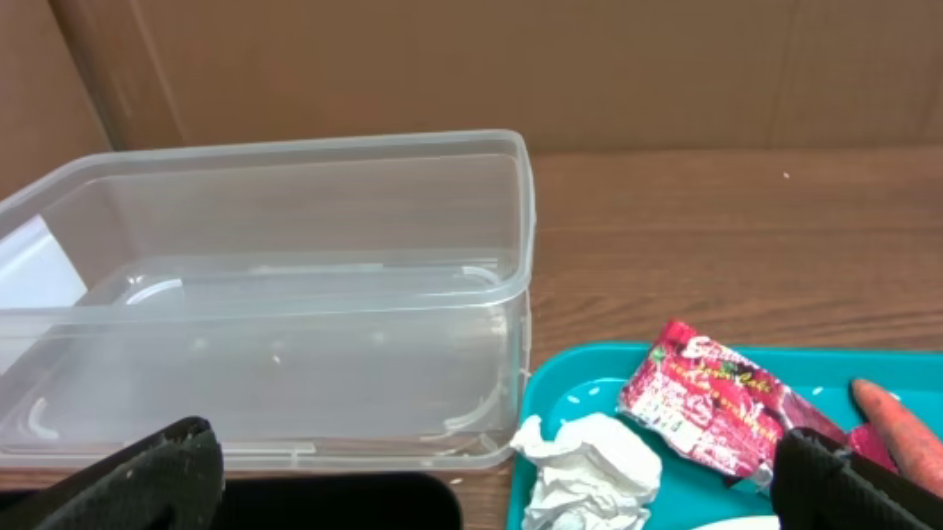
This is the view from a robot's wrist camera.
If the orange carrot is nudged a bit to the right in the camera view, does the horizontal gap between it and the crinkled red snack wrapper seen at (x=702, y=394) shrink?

No.

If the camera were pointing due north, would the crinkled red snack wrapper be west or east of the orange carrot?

West.

